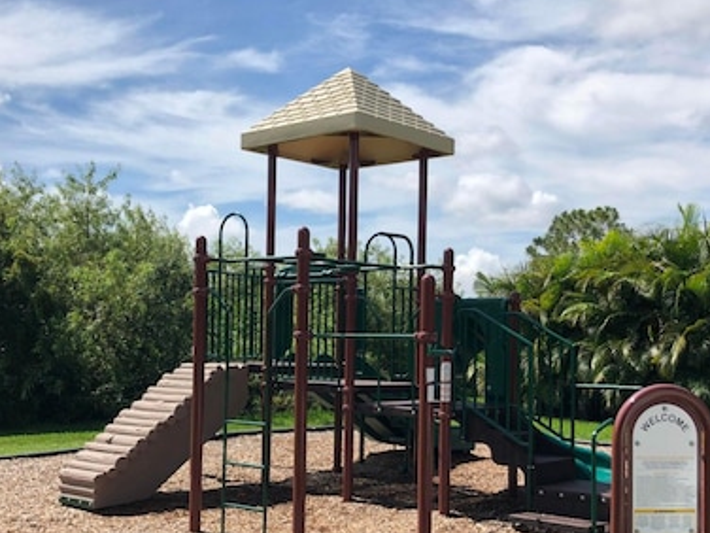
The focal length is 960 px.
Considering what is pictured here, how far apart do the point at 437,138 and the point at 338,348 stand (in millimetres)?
2509

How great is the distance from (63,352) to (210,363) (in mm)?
8403

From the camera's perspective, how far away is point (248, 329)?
30.1ft

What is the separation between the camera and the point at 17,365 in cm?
1728

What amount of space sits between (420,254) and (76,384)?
33.3 ft

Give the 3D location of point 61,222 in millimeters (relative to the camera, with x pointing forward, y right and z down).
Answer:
(30013, -9158, -1371)

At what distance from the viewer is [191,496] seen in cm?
729

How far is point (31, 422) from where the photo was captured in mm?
17510

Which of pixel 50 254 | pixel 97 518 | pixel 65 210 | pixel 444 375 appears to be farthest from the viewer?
pixel 65 210

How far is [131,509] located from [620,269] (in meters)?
10.9

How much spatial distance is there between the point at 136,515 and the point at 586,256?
1136 centimetres

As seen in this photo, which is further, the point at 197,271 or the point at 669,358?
the point at 669,358

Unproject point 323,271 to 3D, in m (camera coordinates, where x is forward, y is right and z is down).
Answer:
(8.47, -0.27, 0.04)

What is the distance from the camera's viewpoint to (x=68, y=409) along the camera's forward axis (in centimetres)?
1784

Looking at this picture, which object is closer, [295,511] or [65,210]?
[295,511]

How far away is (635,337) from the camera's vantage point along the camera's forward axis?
636 inches

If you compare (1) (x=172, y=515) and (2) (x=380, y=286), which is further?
(2) (x=380, y=286)

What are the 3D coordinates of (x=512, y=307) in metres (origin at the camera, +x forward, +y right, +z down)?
(8.79, 1.44, 0.37)

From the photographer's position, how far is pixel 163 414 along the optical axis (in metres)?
8.78

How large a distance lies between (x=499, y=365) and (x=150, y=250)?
1274 cm

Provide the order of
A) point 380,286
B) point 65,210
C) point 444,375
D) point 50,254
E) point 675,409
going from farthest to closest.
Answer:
1. point 65,210
2. point 50,254
3. point 380,286
4. point 444,375
5. point 675,409

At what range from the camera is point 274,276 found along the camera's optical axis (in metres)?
8.10

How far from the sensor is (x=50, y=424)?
17510 millimetres
